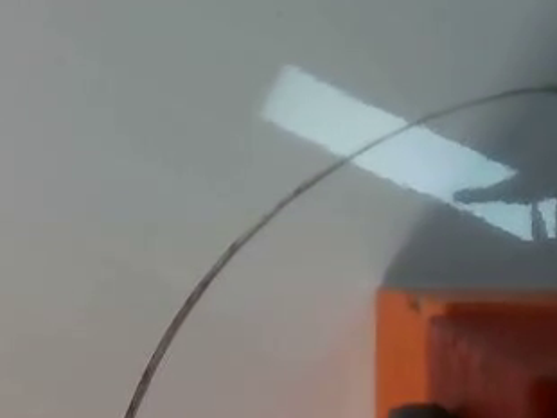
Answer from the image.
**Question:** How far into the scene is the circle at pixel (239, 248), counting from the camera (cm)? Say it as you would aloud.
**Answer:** Nineteen centimetres.

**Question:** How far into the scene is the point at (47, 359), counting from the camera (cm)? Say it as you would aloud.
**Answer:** Nineteen centimetres.

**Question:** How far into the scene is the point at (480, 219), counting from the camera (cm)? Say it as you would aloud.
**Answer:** Nineteen centimetres.

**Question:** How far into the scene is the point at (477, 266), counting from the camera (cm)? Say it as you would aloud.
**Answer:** Nineteen centimetres.

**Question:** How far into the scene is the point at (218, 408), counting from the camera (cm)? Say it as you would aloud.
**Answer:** Nineteen centimetres.

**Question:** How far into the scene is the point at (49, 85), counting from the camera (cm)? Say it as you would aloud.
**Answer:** Nineteen centimetres.

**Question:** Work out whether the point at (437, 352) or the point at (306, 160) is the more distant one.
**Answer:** The point at (306, 160).

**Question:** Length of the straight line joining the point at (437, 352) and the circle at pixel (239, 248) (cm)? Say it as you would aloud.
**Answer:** Six centimetres.

